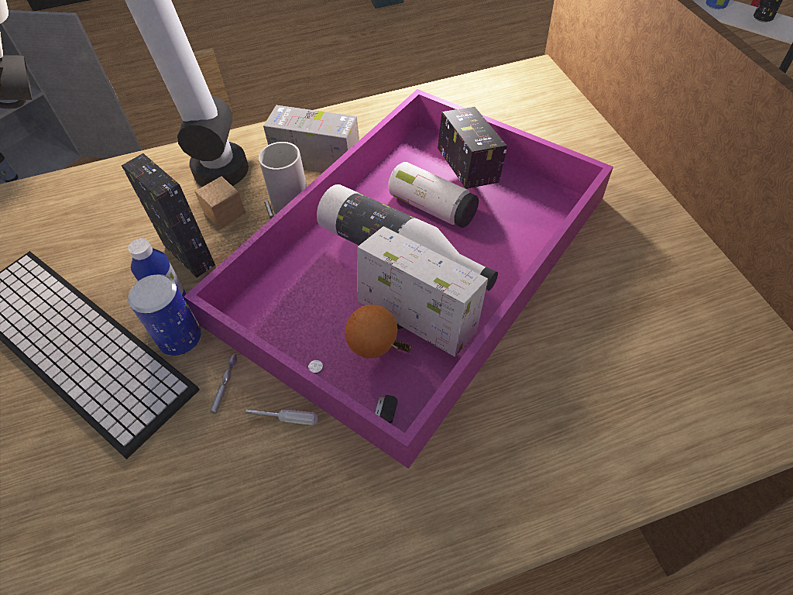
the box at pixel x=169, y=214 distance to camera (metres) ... 0.869
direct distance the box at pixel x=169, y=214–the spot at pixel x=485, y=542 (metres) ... 0.625
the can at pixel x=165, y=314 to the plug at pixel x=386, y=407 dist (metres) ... 0.330
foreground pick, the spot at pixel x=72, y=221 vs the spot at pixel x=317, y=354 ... spot at pixel x=317, y=354
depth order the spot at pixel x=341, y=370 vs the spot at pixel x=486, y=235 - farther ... spot at pixel x=486, y=235
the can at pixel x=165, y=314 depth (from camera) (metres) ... 0.818
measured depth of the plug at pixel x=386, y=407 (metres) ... 0.825
